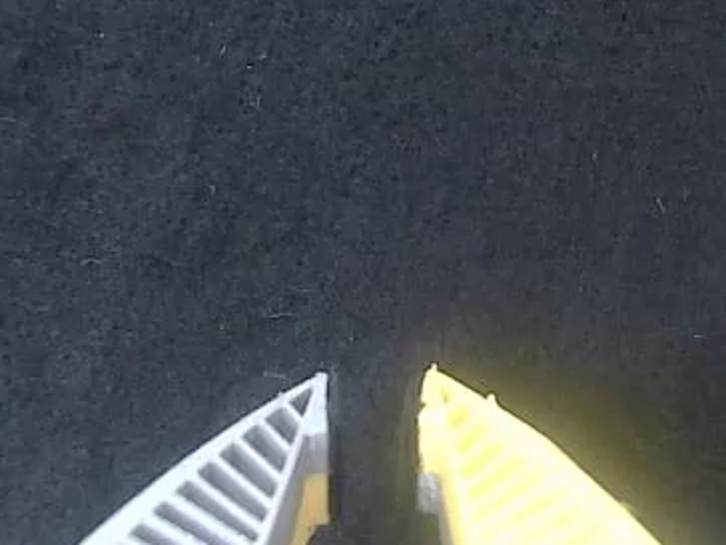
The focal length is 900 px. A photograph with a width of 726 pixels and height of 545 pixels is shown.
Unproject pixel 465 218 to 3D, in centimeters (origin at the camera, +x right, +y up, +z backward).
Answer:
(2.0, 1.0, -17.4)

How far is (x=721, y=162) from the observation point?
0.182m

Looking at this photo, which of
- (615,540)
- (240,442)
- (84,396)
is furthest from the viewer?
(84,396)

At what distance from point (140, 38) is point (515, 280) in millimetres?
85

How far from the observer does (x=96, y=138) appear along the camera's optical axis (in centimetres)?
17.2

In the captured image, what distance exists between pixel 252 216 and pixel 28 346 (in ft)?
0.146

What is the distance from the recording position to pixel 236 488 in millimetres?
109

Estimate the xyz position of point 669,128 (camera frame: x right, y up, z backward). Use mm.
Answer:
(63, 30, -183)

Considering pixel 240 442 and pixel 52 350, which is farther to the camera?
pixel 52 350

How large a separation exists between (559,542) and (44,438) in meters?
0.097

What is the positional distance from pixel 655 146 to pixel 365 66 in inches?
2.40

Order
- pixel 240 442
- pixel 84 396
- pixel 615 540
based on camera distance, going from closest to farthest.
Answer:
pixel 615 540, pixel 240 442, pixel 84 396

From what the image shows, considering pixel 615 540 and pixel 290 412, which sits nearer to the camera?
pixel 615 540

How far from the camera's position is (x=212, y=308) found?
6.55 inches

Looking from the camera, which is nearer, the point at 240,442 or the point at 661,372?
the point at 240,442

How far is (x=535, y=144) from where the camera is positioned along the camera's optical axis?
0.589 ft

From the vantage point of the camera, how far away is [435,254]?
0.172 m

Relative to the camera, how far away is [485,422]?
4.88 inches

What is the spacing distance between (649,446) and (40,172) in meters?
0.123

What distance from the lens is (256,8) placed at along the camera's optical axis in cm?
18.1

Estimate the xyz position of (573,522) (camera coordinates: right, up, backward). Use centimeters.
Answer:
(2.3, -2.8, -10.0)

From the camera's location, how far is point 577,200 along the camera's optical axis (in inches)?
6.99

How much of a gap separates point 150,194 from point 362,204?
0.039m
